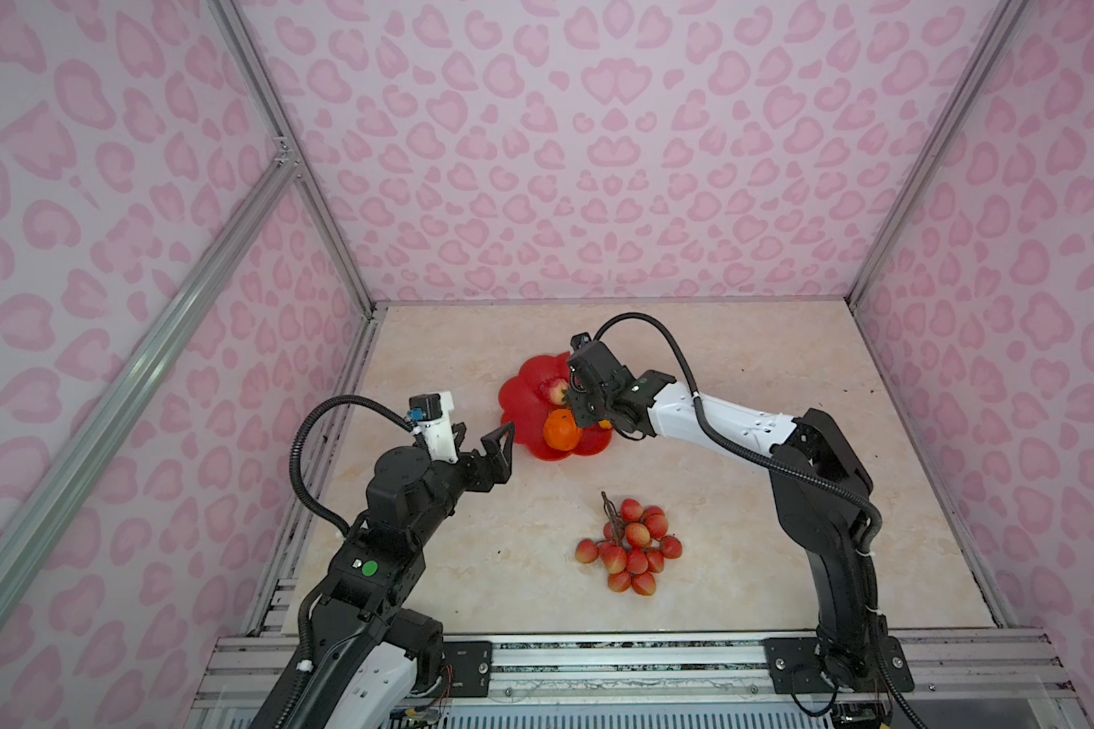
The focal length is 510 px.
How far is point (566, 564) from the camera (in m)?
0.850
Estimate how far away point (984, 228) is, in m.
0.884
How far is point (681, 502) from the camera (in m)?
0.918
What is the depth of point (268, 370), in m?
0.920
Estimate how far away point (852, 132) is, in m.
0.954
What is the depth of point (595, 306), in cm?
123.3
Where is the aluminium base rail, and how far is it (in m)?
(540, 676), 0.751 m
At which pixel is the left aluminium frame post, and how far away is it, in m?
(287, 143), 0.922 m
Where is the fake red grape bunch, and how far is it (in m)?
(635, 545), 0.813 m
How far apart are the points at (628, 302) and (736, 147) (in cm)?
42.1
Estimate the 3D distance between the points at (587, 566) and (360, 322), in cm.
81.3
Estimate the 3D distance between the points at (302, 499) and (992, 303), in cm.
106.2
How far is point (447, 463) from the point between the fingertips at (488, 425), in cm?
11.2
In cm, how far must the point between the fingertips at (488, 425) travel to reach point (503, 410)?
24.3
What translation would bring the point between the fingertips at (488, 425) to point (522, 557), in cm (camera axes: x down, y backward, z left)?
23.8, -10.6, -3.7
